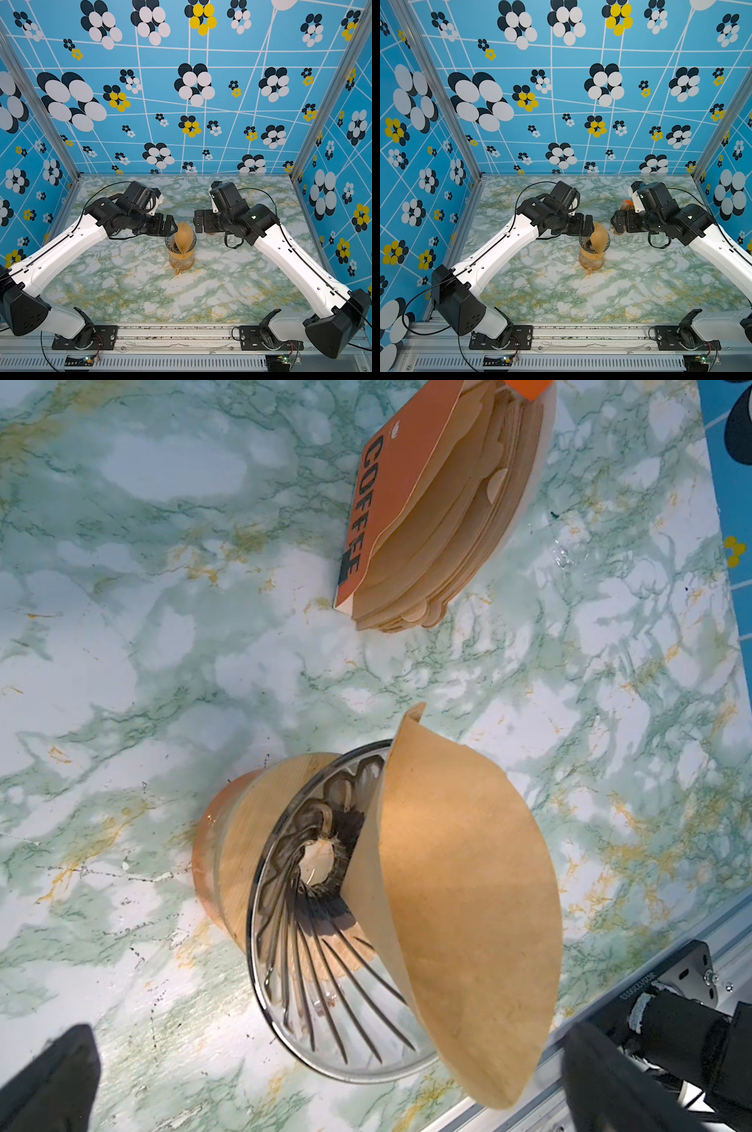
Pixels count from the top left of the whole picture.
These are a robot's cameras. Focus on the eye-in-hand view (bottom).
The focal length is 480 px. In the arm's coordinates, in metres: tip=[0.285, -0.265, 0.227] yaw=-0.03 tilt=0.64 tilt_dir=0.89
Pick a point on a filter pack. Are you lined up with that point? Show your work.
Filter pack: at (435, 505)
Where the gripper would land if it went straight down: (249, 961)
Offset right in the picture ~ 0.137 m
Offset up in the picture ~ 0.207 m
Picture right, in the arm's axes = (cos(yaw), sin(yaw)) = (cos(-0.03), sin(-0.03)) = (1.000, -0.030)
Picture up, in the arm's axes = (-sin(yaw), cos(yaw)) = (0.030, 1.000)
Move = offset right * picture right + offset up * picture up = 0.137 * (1.000, -0.030) + 0.207 * (0.030, 1.000) = (0.143, 0.203) m
Target = tip + move = (0.285, -0.265) + (0.143, 0.203) = (0.428, -0.062) m
Length of the move = sqrt(0.143**2 + 0.203**2) = 0.248 m
Lined up (within 0.02 m)? 0.248 >= 0.02, so no
